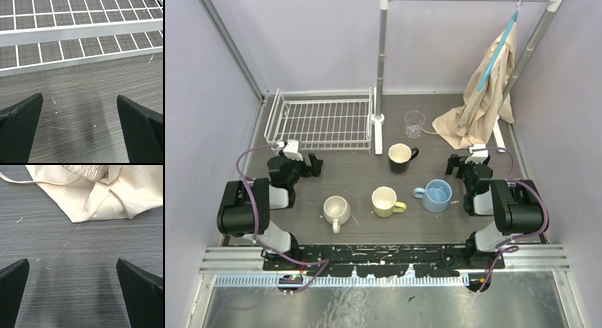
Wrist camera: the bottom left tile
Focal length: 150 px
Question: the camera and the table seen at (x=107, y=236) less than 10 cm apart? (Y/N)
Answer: N

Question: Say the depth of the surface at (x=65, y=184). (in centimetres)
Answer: 23.8 cm

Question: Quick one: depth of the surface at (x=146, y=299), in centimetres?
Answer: 9.2 cm

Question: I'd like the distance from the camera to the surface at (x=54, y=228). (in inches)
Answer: 8.6 in

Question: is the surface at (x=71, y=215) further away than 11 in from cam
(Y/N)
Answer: N

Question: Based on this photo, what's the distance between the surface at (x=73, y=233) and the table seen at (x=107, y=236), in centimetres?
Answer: 4.8 cm

